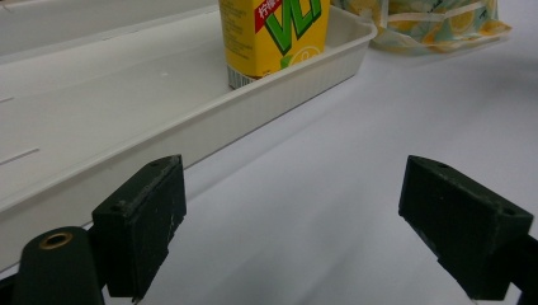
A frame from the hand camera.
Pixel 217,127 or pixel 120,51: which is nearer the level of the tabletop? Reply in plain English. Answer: Pixel 120,51 is lower.
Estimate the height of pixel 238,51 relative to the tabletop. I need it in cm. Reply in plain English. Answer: Its height is 4.2 cm.
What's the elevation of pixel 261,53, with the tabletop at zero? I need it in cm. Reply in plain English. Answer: Its height is 4.6 cm.
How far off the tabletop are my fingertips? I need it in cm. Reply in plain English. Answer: The tips are 4.8 cm up.
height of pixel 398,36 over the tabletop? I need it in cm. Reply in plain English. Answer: It's 1.9 cm up.
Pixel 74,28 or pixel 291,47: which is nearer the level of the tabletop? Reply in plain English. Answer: It's pixel 74,28.
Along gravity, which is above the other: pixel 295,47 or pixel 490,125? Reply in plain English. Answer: Pixel 295,47 is higher.
